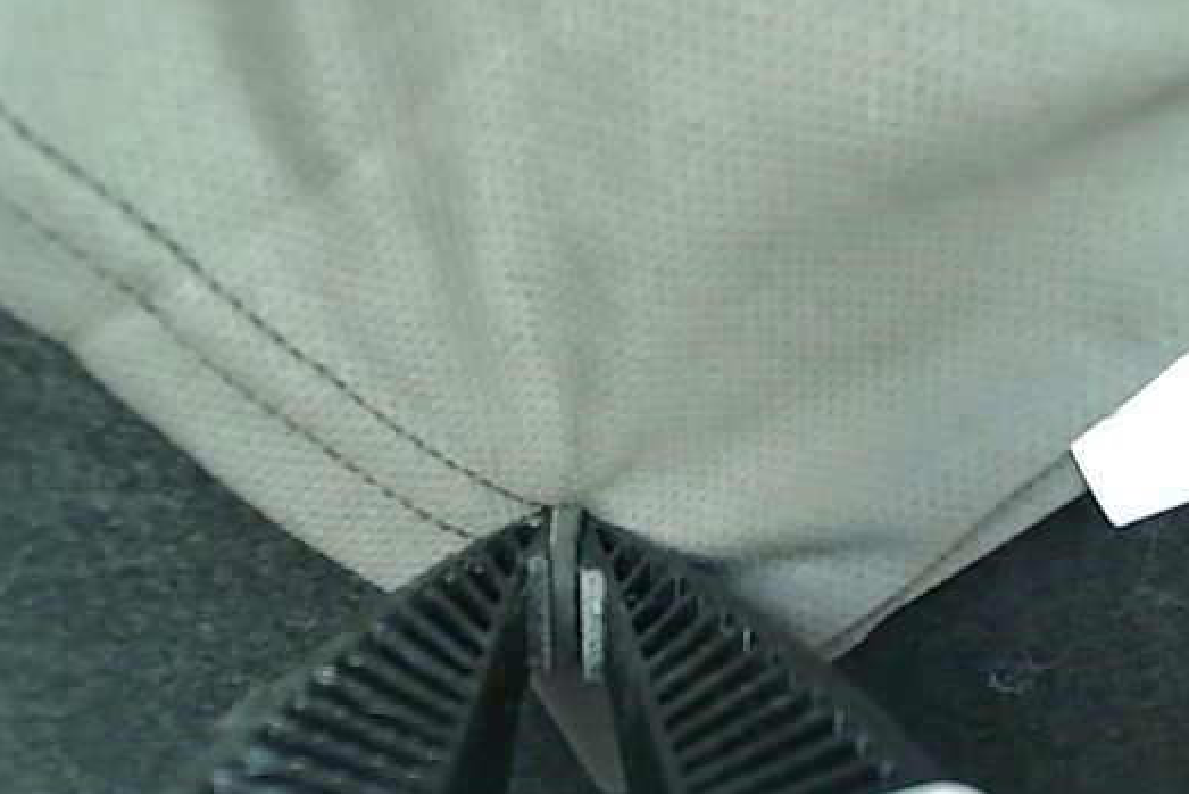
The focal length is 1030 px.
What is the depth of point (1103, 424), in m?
0.15
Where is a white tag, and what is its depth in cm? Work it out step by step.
Location: (1165, 442)
Opposite edges: (1134, 396), (1183, 506)
Size in pixels = sqrt((1183 - 1134)^2 + (506 - 396)^2) = 120 px
True size ≈ 1.6 cm
Distance = focal length * true size / size in pixels = 1030 * 1.6 / 120 = 13.7 cm
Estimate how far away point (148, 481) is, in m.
0.14
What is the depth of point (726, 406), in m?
0.15
